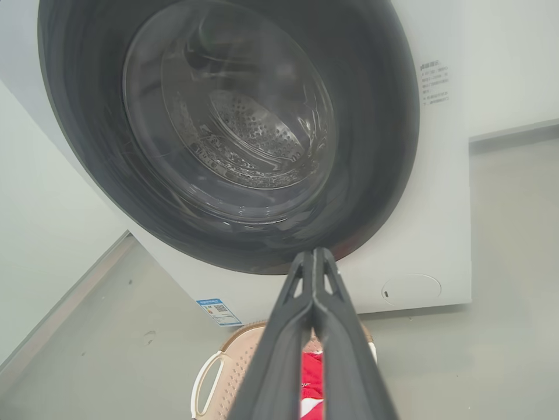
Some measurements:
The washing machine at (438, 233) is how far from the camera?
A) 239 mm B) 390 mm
B)
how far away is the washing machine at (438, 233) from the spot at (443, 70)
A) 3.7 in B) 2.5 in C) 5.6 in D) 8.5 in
D)
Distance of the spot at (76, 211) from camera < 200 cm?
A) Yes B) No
A)
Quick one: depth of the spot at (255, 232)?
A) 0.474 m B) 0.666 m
A)
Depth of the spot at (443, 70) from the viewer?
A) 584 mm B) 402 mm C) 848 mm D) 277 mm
D)
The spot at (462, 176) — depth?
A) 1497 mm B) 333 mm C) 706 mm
B)
